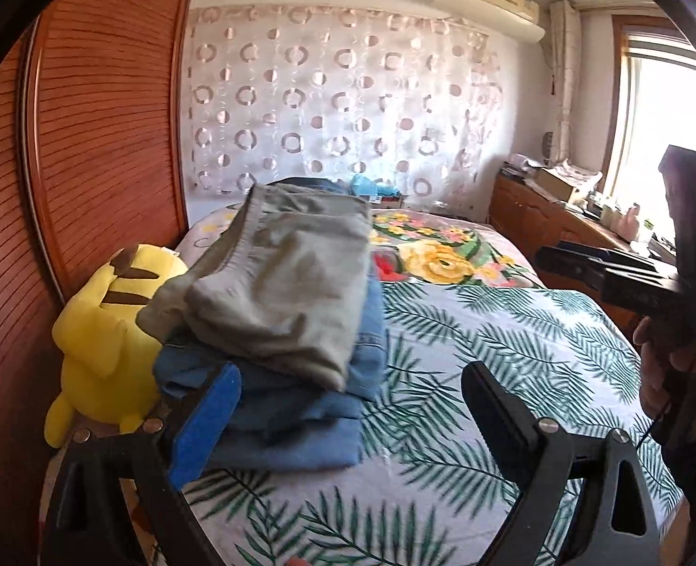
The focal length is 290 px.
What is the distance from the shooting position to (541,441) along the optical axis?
0.196ft

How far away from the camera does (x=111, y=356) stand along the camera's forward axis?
11.90 inches

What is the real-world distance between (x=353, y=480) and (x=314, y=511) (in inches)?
1.55

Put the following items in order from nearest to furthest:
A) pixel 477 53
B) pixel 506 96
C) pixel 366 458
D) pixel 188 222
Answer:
pixel 366 458 → pixel 188 222 → pixel 477 53 → pixel 506 96

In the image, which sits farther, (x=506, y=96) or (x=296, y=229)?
(x=506, y=96)

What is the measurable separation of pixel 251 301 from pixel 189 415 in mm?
118

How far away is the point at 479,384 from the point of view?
94 mm

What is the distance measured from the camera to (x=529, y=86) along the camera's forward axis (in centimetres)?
154.8

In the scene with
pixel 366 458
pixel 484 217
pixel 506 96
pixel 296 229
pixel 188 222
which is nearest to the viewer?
pixel 366 458

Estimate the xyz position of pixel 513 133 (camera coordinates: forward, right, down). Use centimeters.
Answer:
(178.7, 128.4, -117.2)

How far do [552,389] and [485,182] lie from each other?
2125 millimetres

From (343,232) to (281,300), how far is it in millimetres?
109

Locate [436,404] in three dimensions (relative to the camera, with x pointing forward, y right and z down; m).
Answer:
(0.246, 0.082, 0.113)

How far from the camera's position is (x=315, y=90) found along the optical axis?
159.5 cm

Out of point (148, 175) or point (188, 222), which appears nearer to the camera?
point (148, 175)

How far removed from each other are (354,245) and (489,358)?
0.660ft

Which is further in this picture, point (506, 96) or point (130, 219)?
point (506, 96)

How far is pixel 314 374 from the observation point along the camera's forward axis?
0.556ft

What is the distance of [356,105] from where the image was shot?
1.68 m

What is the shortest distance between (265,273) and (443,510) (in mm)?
232

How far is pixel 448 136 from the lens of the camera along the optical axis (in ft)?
5.88

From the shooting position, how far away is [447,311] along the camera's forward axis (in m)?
0.37

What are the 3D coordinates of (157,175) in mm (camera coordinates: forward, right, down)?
(819, -677, -386)
